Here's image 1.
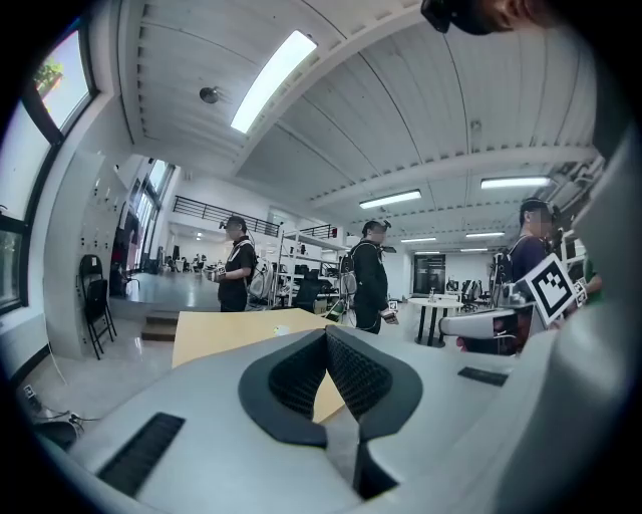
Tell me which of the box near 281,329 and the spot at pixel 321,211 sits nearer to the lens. box near 281,329
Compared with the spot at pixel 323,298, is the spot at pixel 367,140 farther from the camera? nope
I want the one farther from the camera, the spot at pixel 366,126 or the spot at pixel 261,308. spot at pixel 261,308
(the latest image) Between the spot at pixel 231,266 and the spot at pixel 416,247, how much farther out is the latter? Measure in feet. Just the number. 12.4
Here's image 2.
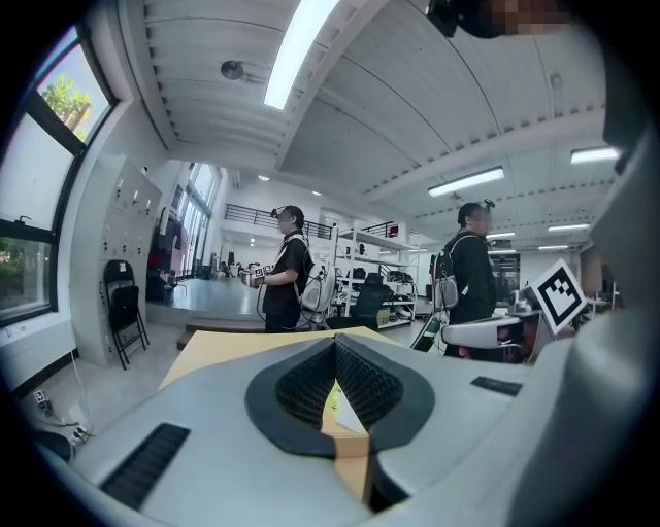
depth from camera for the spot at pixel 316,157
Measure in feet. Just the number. 6.9
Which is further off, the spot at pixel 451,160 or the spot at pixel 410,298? spot at pixel 410,298
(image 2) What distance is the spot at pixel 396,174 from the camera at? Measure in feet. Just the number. 7.5
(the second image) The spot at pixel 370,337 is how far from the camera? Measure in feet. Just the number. 2.7
